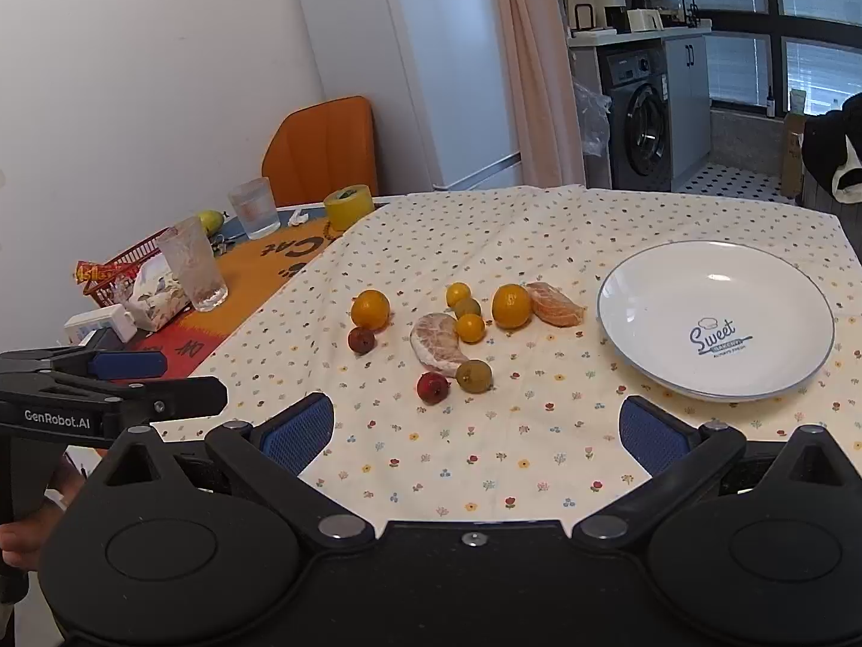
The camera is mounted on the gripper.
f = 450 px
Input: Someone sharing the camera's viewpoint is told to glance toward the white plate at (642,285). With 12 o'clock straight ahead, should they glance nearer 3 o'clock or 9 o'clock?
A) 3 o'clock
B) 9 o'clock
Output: A) 3 o'clock
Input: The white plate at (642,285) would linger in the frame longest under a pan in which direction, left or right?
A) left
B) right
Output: B) right
